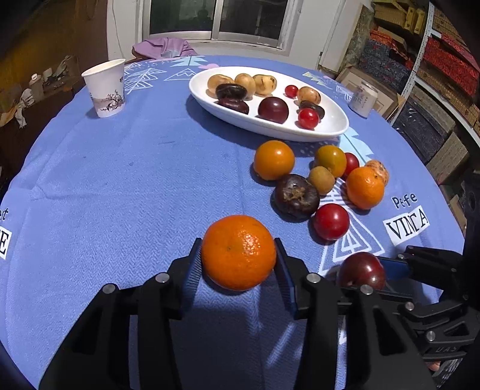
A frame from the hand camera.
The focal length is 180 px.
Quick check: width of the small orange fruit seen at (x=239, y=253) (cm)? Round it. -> 4
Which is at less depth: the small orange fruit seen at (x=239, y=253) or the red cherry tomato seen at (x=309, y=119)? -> small orange fruit
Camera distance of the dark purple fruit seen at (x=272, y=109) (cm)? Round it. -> 20
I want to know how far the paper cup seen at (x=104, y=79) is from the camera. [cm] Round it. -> 17
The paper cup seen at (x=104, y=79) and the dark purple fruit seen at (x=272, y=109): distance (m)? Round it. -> 0.24
